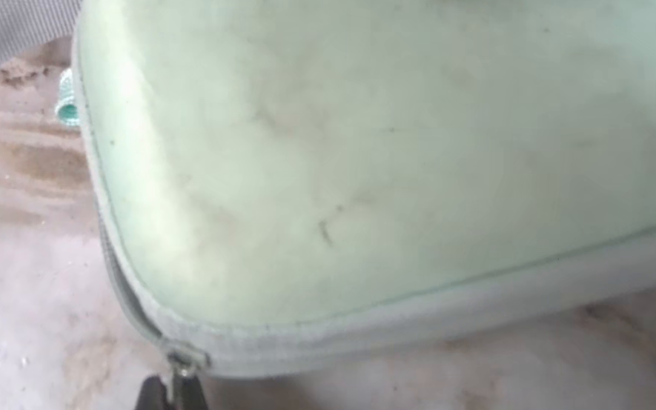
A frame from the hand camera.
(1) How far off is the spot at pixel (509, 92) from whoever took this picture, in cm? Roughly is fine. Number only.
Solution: 10
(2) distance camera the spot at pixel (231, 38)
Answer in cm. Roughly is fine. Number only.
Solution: 9
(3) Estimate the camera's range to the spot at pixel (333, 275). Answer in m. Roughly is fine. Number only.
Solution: 0.08
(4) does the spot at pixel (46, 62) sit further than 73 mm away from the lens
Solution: Yes.
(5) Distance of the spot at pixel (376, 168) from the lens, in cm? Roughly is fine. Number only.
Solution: 9
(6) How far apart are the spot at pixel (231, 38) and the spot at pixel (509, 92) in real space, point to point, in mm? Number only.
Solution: 49
